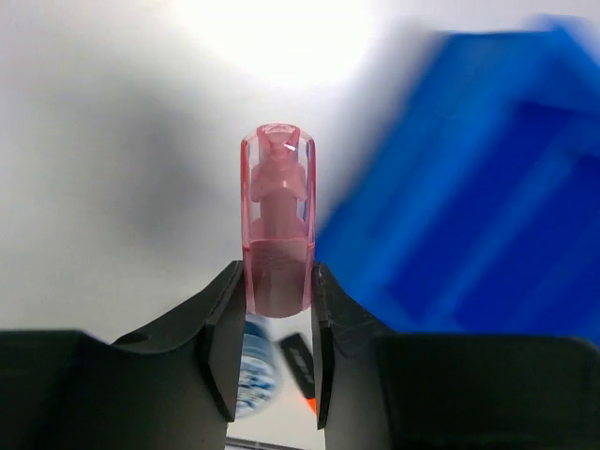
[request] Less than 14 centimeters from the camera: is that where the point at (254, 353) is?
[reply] no
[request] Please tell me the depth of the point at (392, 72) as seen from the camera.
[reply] The distance from the camera to the point at (392, 72) is 23.7 centimeters.
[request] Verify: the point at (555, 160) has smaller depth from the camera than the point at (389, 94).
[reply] no
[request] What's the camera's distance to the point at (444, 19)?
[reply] Looking through the camera, the point at (444, 19) is about 22.8 centimeters away.
